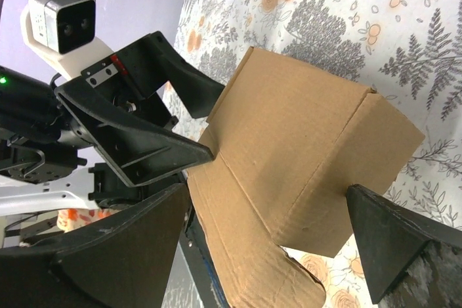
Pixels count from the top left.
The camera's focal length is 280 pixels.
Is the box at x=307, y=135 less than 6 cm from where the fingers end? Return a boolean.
true

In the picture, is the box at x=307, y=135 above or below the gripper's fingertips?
above

